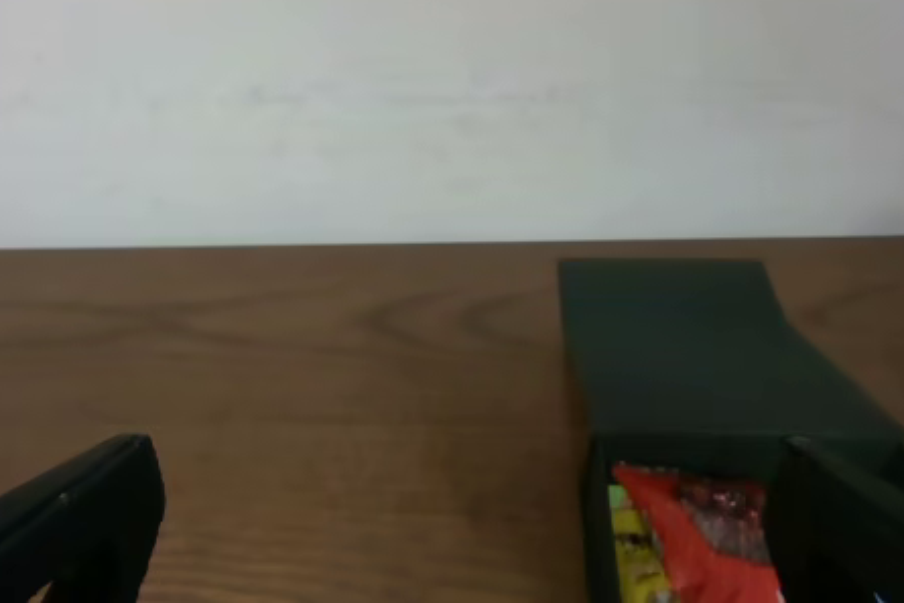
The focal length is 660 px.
Is the box at 707,382 to your left, gripper-wise? (yes/no)
no
Along the direction of approach, how far does the box at 707,382 lie ahead of the tips? Use cm.
I'd say 32.2cm.
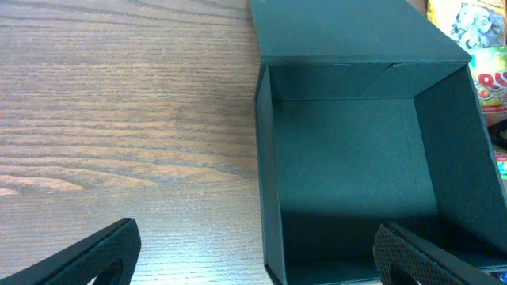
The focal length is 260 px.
Is the box at 375,157 to your left, gripper-wise? (yes/no)
no
Along the direction of approach, how far does the box at 375,157 lie ahead of the tips? Use cm.
I'd say 18.3cm.
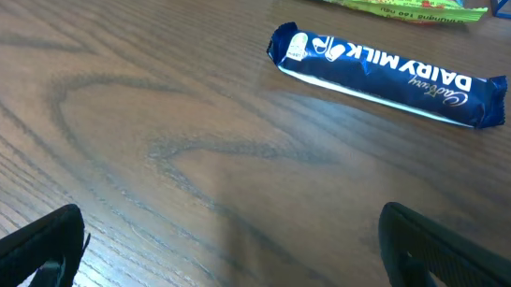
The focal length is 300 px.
Is the blue wrapper at 417,87 to your left, gripper-wise? (yes/no)
no
Along the direction of approach, how far does the blue wrapper at 417,87 lie ahead of the tips? Use cm.
I'd say 10.1cm.
